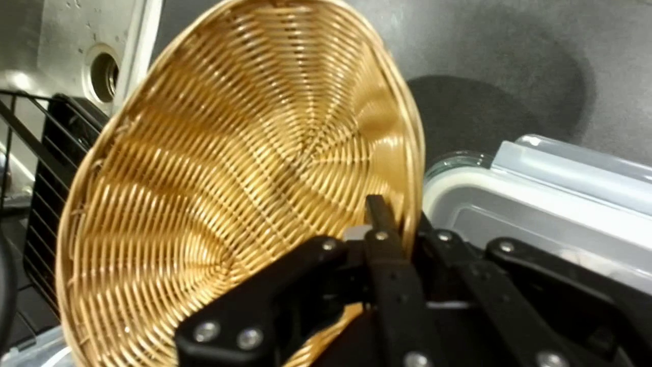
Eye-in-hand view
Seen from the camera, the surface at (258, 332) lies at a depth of 8.6 centimeters.
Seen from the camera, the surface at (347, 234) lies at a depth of 14.0 centimeters.
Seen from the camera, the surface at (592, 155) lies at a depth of 21.4 centimeters.
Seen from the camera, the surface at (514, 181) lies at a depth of 19.2 centimeters.
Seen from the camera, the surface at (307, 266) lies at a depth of 10.8 centimeters.
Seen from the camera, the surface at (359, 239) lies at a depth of 13.6 centimeters.
